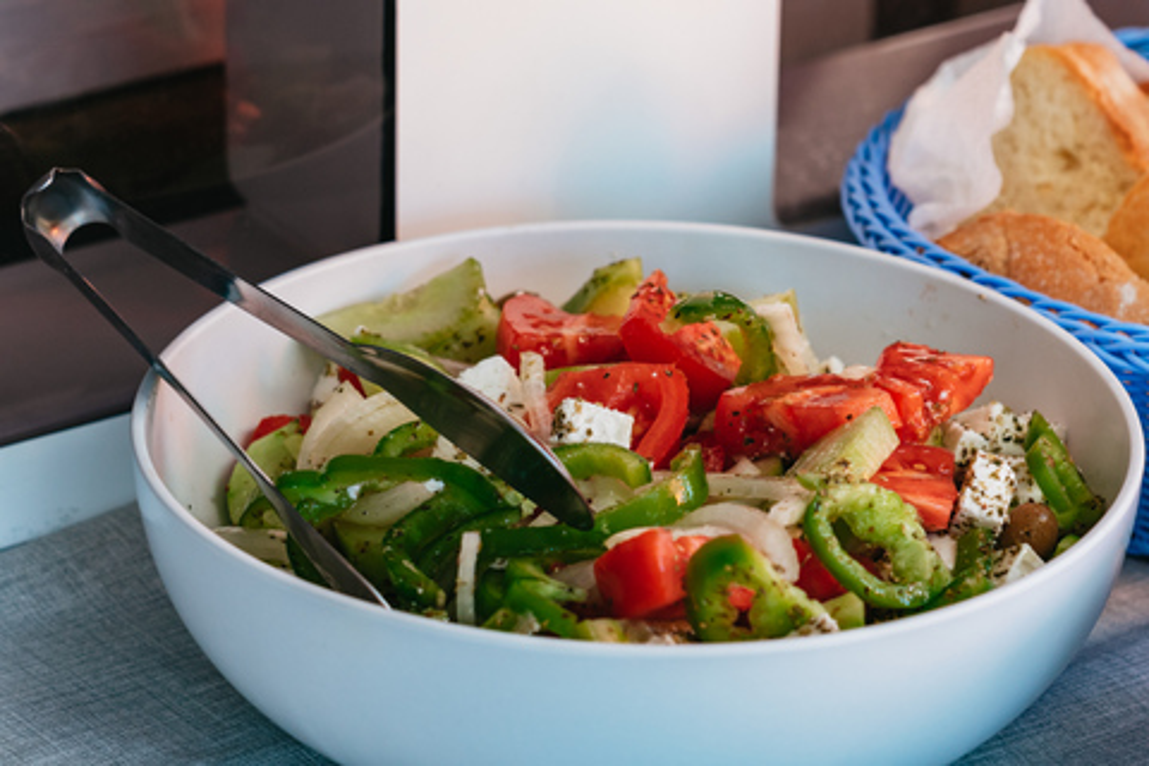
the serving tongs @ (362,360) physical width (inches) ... 1.7
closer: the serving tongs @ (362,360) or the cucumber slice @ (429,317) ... serving tongs
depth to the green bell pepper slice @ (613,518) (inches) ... 21.9
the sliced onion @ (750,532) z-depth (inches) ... 21.9
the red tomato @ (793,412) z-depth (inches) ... 24.1
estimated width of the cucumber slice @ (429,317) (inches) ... 1.0
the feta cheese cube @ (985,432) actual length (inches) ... 1.1
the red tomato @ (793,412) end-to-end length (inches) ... 2.2
